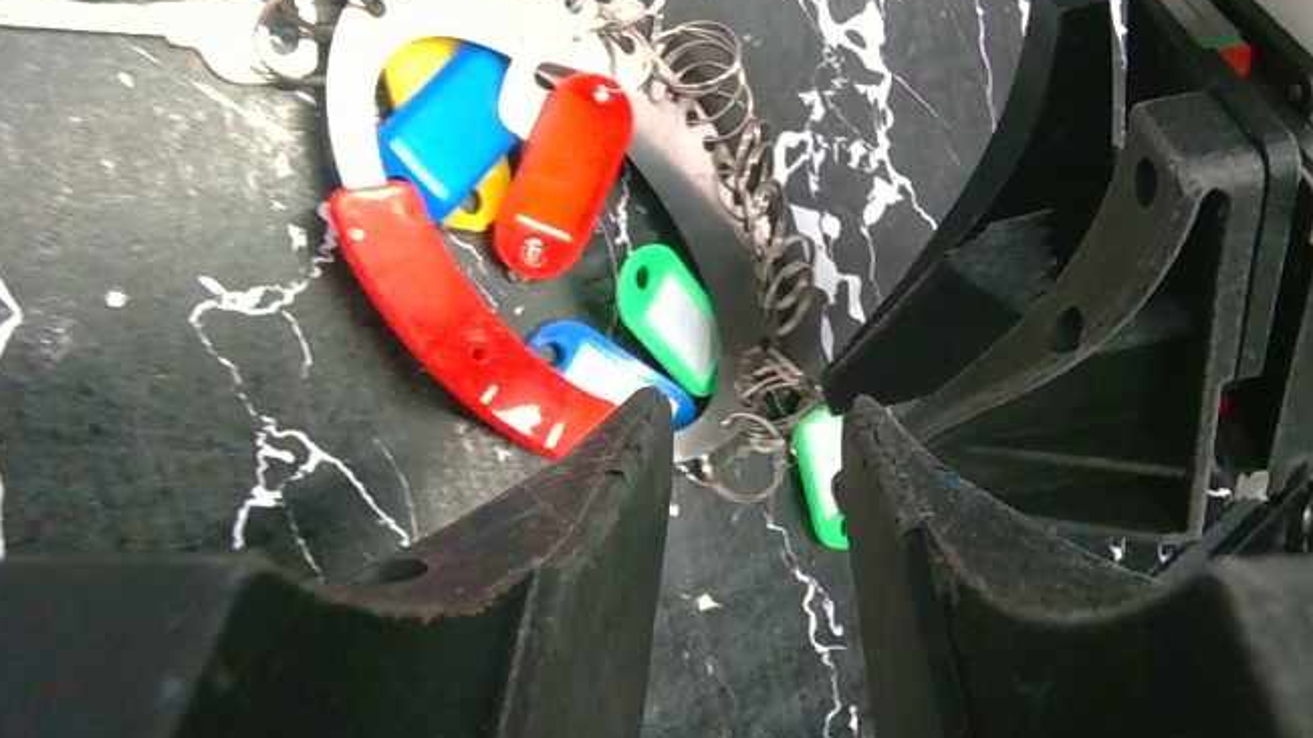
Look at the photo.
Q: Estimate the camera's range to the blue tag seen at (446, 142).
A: approx. 7.1 inches
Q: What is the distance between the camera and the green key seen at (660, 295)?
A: approx. 8.4 inches
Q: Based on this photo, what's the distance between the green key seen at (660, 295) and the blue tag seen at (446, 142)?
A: approx. 2.4 inches
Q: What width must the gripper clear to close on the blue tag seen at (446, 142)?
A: approx. 0.8 inches
